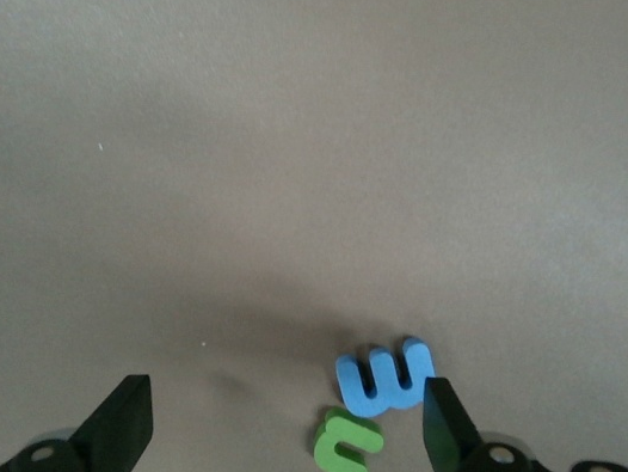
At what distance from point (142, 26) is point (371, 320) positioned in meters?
0.140

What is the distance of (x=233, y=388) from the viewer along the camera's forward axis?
0.184 metres

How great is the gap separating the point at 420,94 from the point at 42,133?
0.467ft

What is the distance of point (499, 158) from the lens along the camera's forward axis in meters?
0.174

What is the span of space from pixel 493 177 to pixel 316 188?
6.7 centimetres

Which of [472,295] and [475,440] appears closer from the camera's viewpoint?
[475,440]

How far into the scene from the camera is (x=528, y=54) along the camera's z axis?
0.169 meters

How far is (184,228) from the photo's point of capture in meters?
0.176

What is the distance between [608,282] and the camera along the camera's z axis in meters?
0.180

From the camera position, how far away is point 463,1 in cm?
16.7

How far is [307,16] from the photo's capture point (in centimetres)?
16.7

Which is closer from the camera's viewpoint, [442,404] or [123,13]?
[442,404]

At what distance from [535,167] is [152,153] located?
0.145 meters

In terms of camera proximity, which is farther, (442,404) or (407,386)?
(407,386)

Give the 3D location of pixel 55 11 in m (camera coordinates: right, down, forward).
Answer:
(-0.094, -0.082, 0.167)

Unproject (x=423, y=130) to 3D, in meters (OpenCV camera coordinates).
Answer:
(0.041, -0.039, 0.173)

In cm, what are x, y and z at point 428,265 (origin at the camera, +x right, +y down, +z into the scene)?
(4.4, 1.2, 17.9)

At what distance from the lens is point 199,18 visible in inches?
6.58

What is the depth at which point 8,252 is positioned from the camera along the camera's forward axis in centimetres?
17.7

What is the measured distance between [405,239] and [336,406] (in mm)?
72

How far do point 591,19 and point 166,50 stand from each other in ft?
0.517
